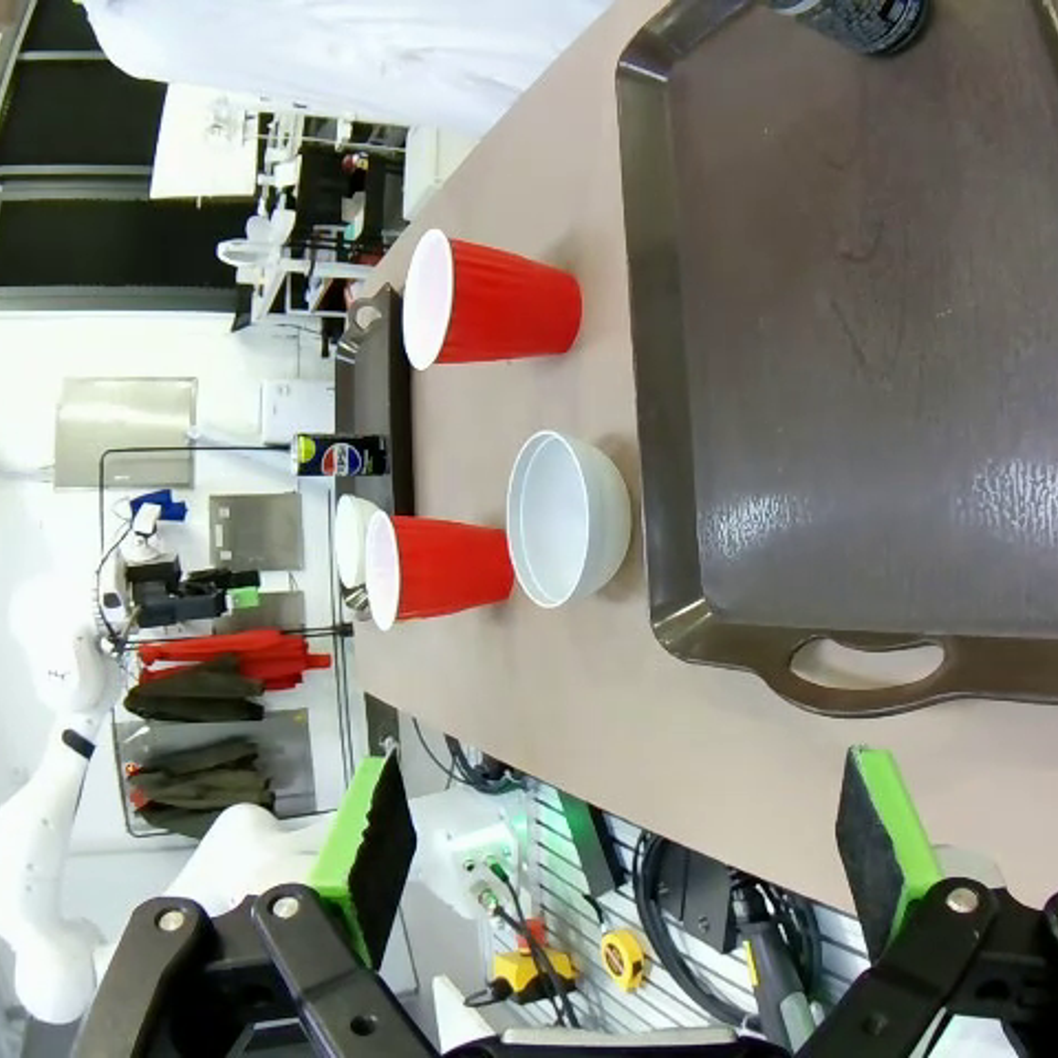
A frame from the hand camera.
Question: To pick up the red cup at [481, 303], how wide is it across, in cm? Roughly is fine.
Answer: Just about 8 centimeters.

